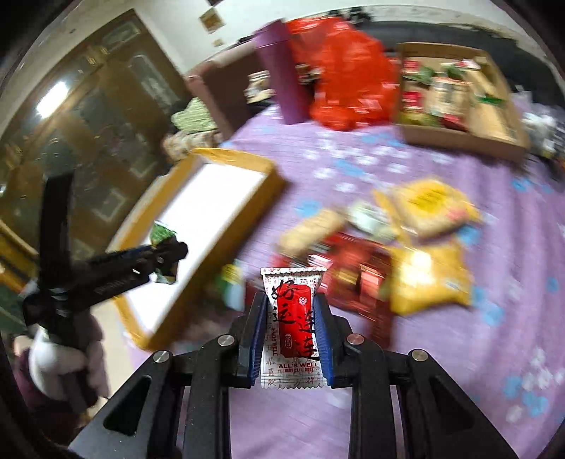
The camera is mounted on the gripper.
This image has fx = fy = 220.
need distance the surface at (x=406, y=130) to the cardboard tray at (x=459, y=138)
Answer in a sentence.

The cardboard tray at (x=459, y=138) lies at a distance from the surface at (x=406, y=130) of about 7.4 cm.

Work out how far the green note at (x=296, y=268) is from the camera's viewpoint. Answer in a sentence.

I'd need a view that shows the green note, and this one doesn't.

